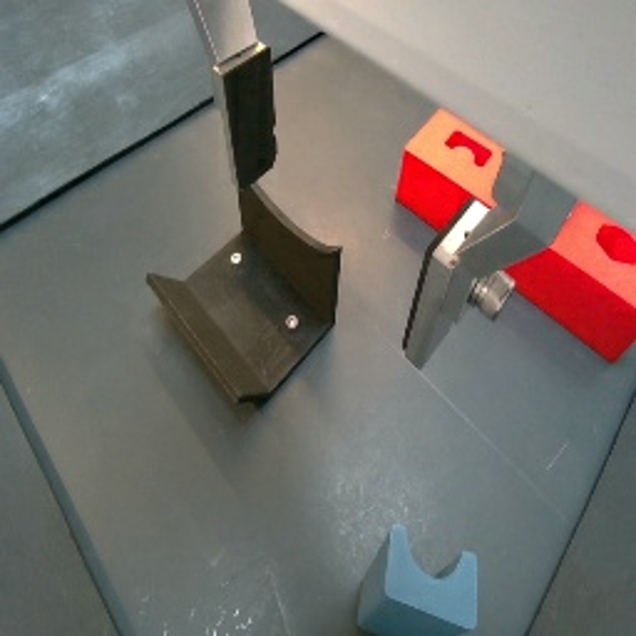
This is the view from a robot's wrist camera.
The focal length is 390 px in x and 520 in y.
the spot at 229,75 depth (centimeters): 12.9
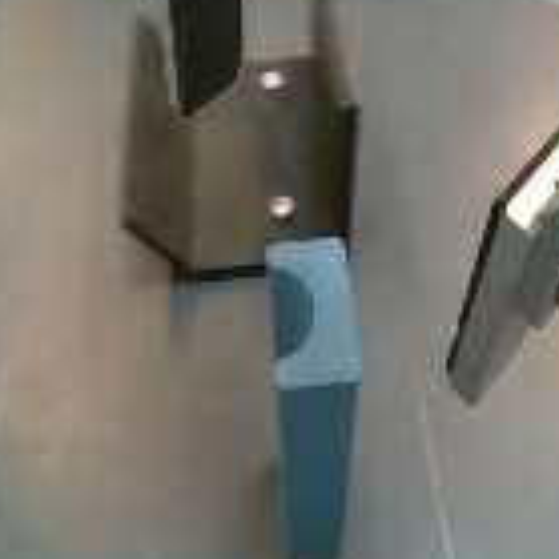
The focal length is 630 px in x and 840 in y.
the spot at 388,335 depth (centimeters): 29.5
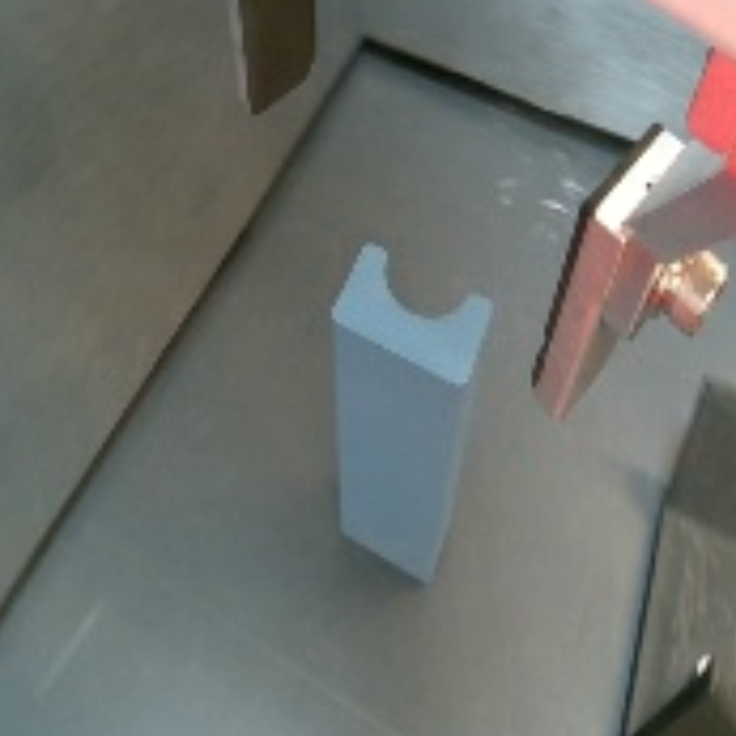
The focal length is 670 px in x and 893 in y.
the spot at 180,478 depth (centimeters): 26.9
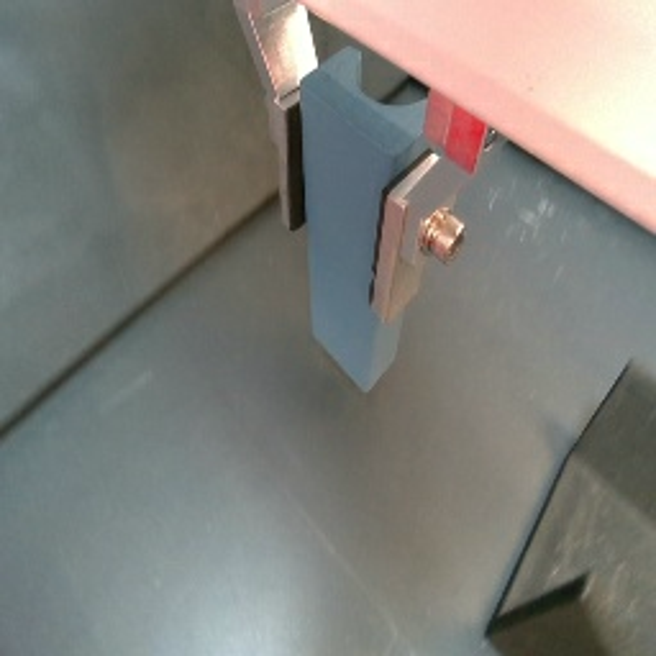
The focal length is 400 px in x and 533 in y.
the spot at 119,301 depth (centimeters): 22.2
